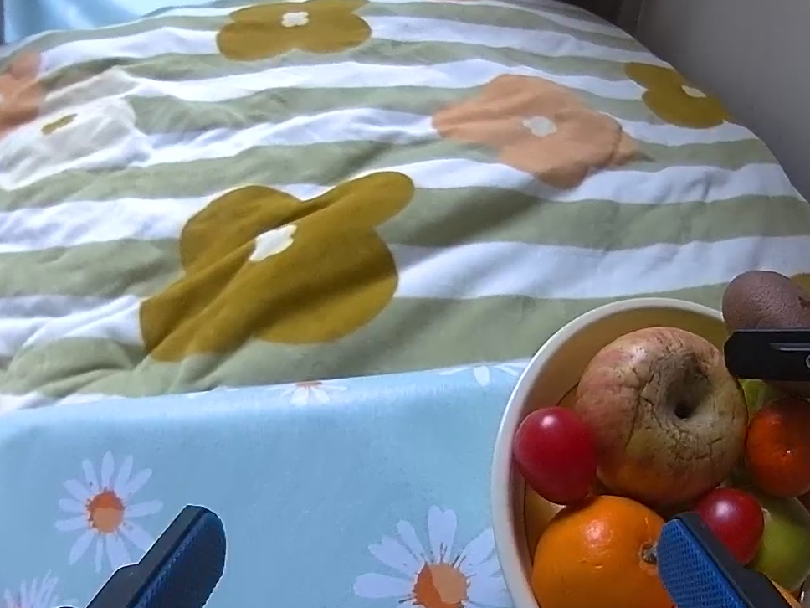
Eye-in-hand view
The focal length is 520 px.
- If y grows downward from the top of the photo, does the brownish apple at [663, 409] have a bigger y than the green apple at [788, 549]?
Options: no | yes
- no
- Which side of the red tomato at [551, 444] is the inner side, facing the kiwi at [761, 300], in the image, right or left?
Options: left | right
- right
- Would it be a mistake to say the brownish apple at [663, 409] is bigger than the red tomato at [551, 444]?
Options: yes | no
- no
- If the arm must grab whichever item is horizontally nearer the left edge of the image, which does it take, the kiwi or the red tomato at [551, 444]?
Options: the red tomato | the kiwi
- the red tomato
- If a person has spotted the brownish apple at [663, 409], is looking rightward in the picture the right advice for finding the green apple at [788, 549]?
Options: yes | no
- yes
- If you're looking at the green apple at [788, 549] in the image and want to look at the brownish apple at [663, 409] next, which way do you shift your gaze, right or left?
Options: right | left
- left
